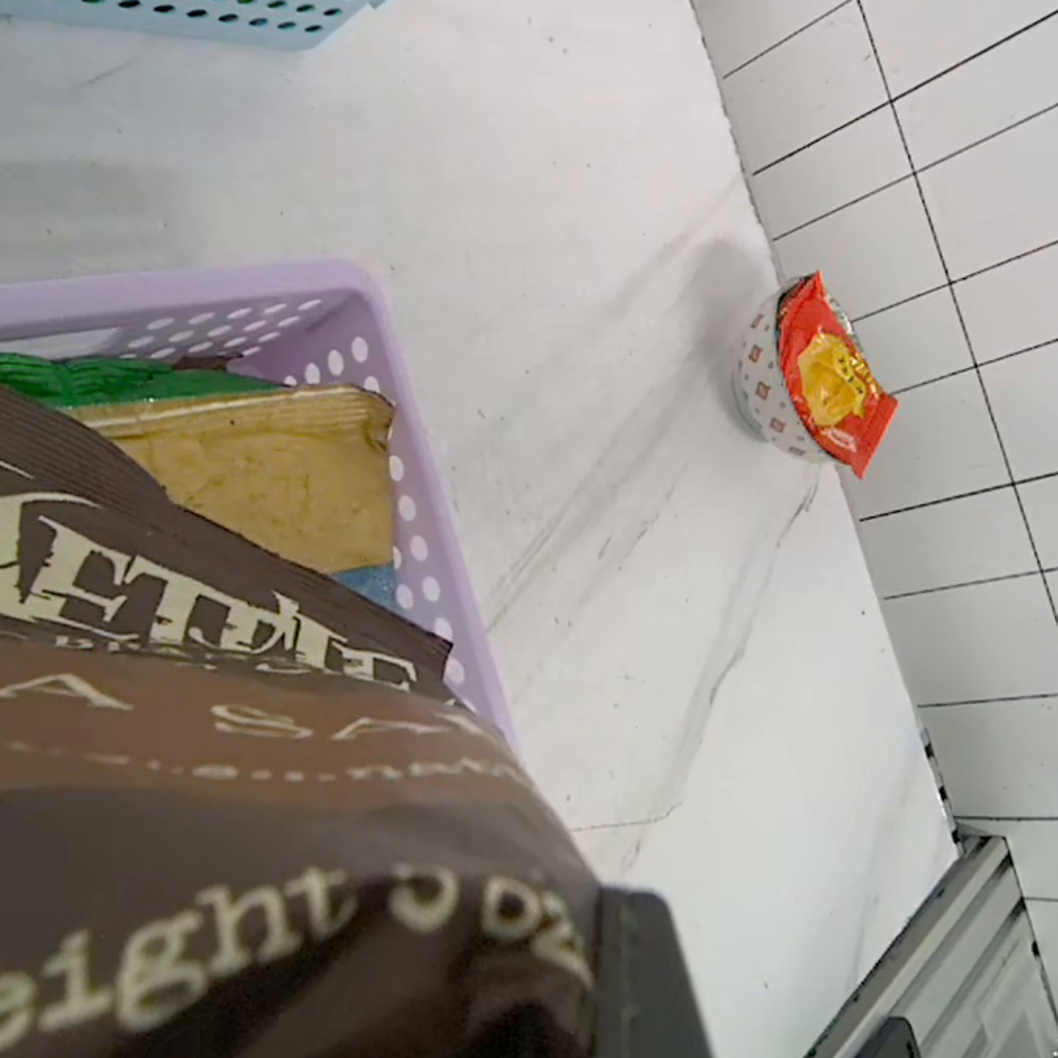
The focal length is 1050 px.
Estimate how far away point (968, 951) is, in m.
0.70
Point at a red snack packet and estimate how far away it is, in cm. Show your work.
Pixel: (846, 411)
Edges: (782, 300), (873, 449)
Span in the image = sqrt((873 - 782)^2 + (449 - 300)^2) = 175 px
True span ≈ 11.2 cm
Depth = focal length * true span / span in the image = 1050 * 11.2 / 175 = 67.2 cm
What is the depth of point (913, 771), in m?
0.74
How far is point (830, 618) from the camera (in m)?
0.72
